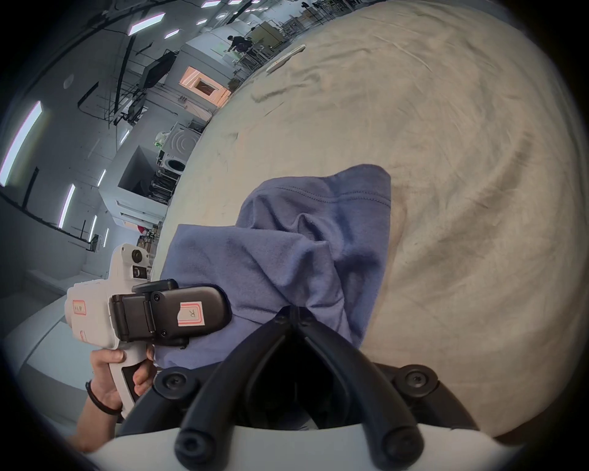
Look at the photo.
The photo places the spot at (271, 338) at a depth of seventy-one millimetres.
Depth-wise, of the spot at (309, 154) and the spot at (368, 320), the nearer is the spot at (368, 320).
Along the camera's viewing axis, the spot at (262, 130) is two hundred thirty-two millimetres out.
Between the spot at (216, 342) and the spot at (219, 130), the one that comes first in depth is the spot at (216, 342).
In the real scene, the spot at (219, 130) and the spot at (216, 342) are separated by six hundred forty-one millimetres, point to point.
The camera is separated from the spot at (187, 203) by four hundred fifty-six millimetres.
